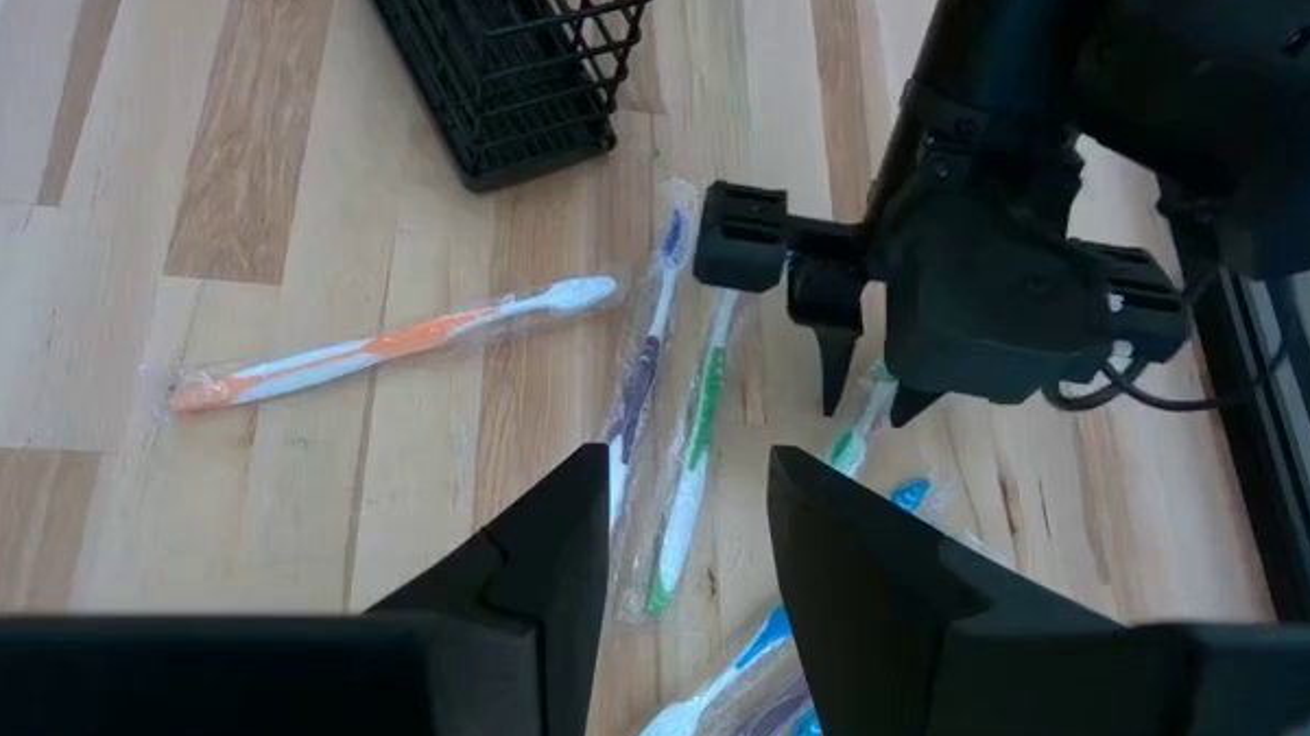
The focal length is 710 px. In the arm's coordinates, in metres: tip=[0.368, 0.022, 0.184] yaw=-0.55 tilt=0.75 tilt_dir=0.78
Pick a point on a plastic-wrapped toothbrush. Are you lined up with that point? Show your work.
Plastic-wrapped toothbrush: pixel (852, 446)
Going straight down, the gripper lands at: (544, 561)
Error right in the image ≈ 0.139 m
Error up in the image ≈ 0.053 m
Image right, in the arm's axes = (cos(yaw), sin(yaw)) = (cos(-0.55), sin(-0.55)) = (0.853, -0.523)
Image up, in the arm's axes = (-sin(yaw), cos(yaw)) = (0.523, 0.853)
Move = error right × image right + error up × image up = 0.139 × (0.853, -0.523) + 0.053 × (0.523, 0.853) = (0.146, -0.027) m
New position = tip + move = (0.368, 0.022) + (0.146, -0.027) = (0.514, -0.005) m
Length of the move = √(0.146² + (-0.027)²) = 0.148 m
Lined up (within 0.02 m)? 0.148 ≥ 0.02, so no
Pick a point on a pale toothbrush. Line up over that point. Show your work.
Pale toothbrush: pixel (682, 713)
Going straight down, the gripper lands at: (544, 561)
Error right in the image ≈ 0.054 m
Error up in the image ≈ -0.056 m
Image right, in the arm's axes = (cos(yaw), sin(yaw)) = (cos(-0.55), sin(-0.55)) = (0.853, -0.523)
Image up, in the arm's axes = (-sin(yaw), cos(yaw)) = (0.523, 0.853)
Move = error right × image right + error up × image up = 0.054 × (0.853, -0.523) + (-0.056) × (0.523, 0.853) = (0.017, -0.076) m
New position = tip + move = (0.368, 0.022) + (0.017, -0.076) = (0.385, -0.054) m
Length of the move = √(0.017² + (-0.076)²) = 0.078 m
Already lined up (within 0.02 m)? 0.078 ≥ 0.02, so no
